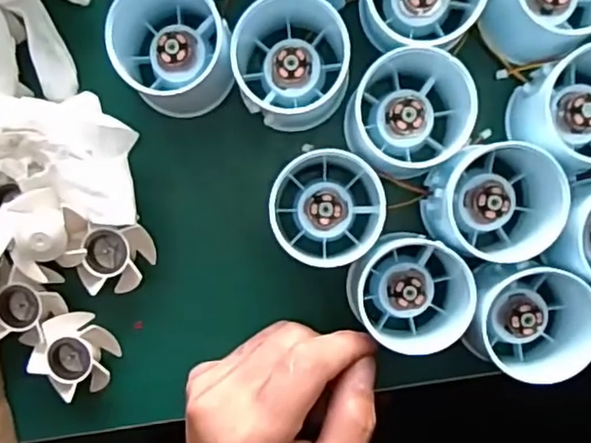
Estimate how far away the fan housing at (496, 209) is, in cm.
30.3
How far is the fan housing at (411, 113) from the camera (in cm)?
30.3
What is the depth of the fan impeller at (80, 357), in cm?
34.5
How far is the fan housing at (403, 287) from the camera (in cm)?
31.0
